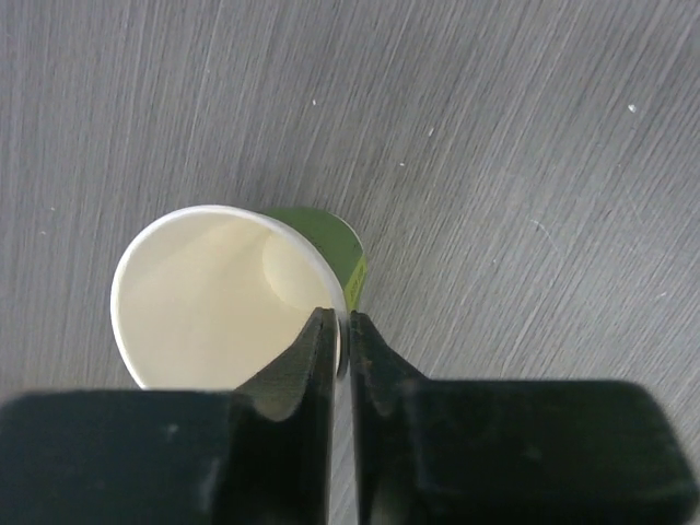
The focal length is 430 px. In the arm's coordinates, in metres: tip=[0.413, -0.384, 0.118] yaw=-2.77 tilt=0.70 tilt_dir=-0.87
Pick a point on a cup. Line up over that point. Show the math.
Cup: pixel (220, 284)
Going straight down, the gripper lands at: (388, 261)
Gap right in the picture: about -0.066 m
Gap up in the picture: about -0.001 m
Picture right, in the arm's axes = (cos(yaw), sin(yaw)) = (cos(-2.77), sin(-2.77)) = (-0.932, -0.363)
Picture up, in the arm's axes = (-sin(yaw), cos(yaw)) = (0.363, -0.932)
Move = gap right * picture right + gap up * picture up = -0.066 * (-0.932, -0.363) + (-0.001) * (0.363, -0.932) = (0.061, 0.025) m
Goal = tip + move = (0.413, -0.384) + (0.061, 0.025) = (0.474, -0.359) m
Length of the move = sqrt(0.061^2 + 0.025^2) = 0.066 m
Lined up to begin with (within 0.02 m)? 0.066 >= 0.02, so no
